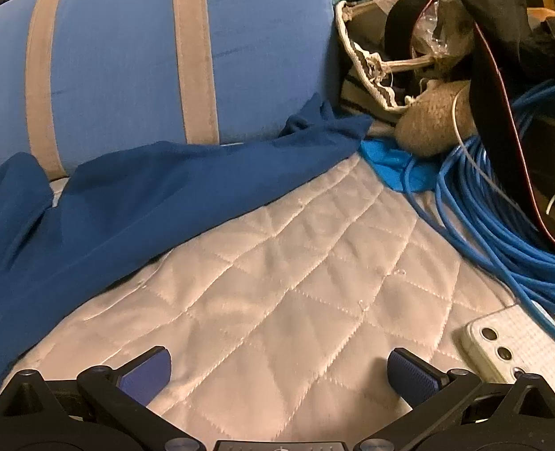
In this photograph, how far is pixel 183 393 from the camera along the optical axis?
0.133 metres

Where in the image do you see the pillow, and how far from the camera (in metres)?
(128, 63), 0.352 metres

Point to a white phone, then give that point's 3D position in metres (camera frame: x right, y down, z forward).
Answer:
[510,343], at (0.126, 0.059, 0.139)

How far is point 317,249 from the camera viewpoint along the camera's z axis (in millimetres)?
226

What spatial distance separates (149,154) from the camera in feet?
0.941

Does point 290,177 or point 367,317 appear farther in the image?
point 290,177

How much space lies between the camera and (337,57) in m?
0.401

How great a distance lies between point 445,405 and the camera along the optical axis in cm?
6.4

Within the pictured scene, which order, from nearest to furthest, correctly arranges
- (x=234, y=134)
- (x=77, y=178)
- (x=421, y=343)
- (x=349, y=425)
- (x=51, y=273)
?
(x=349, y=425)
(x=421, y=343)
(x=51, y=273)
(x=77, y=178)
(x=234, y=134)

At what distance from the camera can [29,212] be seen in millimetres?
267

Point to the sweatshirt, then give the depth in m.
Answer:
(105, 210), 0.252 m

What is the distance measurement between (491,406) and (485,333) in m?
0.097

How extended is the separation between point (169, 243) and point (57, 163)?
0.286 m

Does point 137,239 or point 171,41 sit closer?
point 137,239

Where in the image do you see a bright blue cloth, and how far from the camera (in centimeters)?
[385, 161], 34.2 centimeters

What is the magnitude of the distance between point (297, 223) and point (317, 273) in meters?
0.060

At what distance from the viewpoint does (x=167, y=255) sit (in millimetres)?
223

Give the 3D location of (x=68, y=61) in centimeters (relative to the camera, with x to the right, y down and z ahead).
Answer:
(-26.8, -22.4, 33.4)

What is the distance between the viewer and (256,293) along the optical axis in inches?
7.48

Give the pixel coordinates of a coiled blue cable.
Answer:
(551, 236)

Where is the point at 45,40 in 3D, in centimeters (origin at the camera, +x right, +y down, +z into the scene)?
(-31.0, -26.6, 31.8)
